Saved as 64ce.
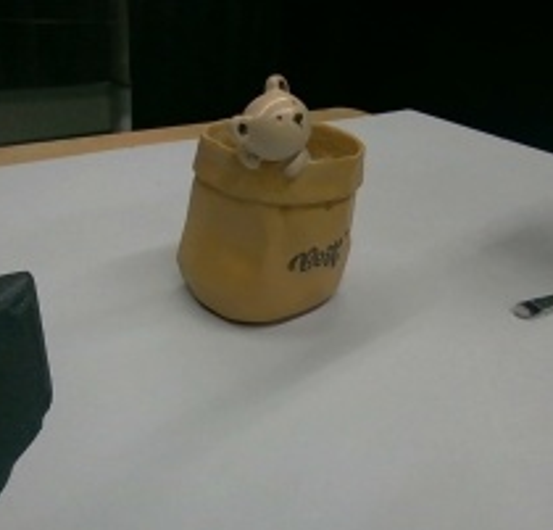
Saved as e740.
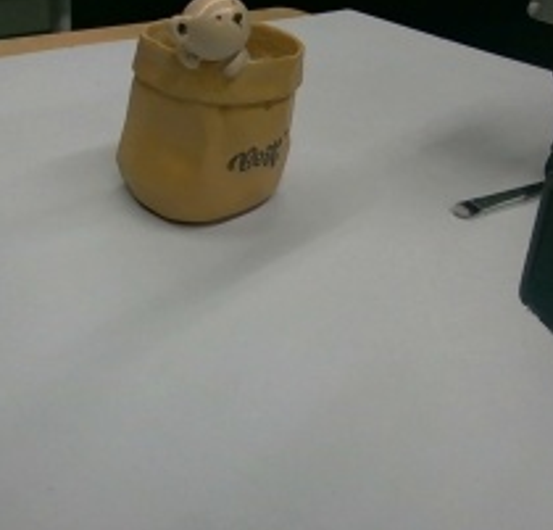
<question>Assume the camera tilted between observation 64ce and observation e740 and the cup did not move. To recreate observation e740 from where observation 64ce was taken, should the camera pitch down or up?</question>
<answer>down</answer>
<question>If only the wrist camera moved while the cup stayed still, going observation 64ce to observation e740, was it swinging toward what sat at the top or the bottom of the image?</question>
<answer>the bottom</answer>
